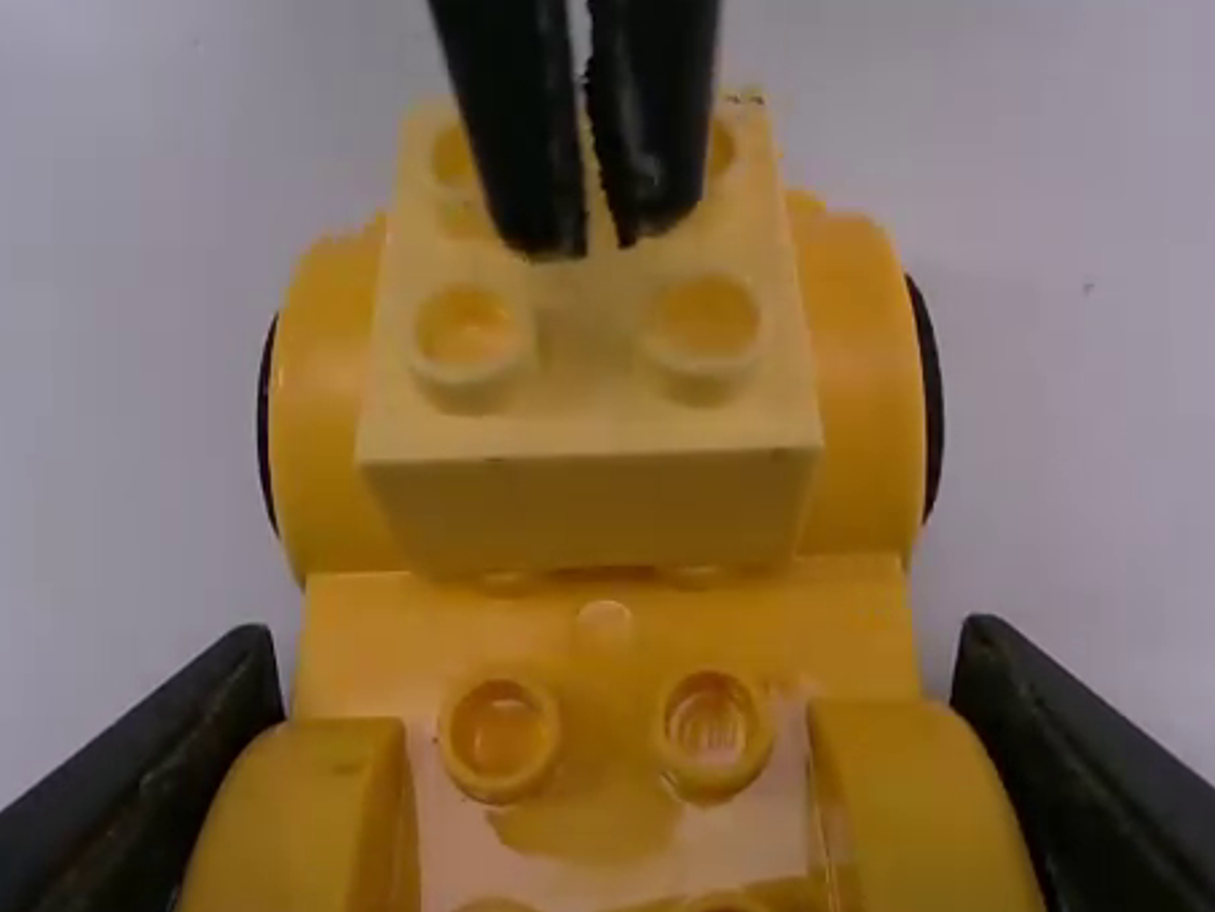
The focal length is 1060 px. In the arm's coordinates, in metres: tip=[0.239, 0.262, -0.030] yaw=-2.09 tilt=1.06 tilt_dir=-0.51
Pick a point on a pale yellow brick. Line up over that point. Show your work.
Pale yellow brick: at (591, 508)
Spot straight below the gripper: (622, 685)
Offset right in the picture ≈ -0.001 m
Offset up in the picture ≈ 0.006 m
Picture right, in the arm's axes = (cos(yaw), sin(yaw)) = (cos(-2.09), sin(-2.09)) = (-0.496, -0.868)
Picture up, in the arm's axes = (-sin(yaw), cos(yaw)) = (0.868, -0.496)
Move = offset right × picture right + offset up × picture up = -0.001 × (-0.496, -0.868) + 0.006 × (0.868, -0.496) = (0.006, -0.002) m
New position = tip + move = (0.239, 0.262) + (0.006, -0.002) = (0.245, 0.260) m
Distance to move = √(0.006² + (-0.002)²) = 0.006 m
Lined up to begin with (within 0.02 m)? 0.006 < 0.02, so yes
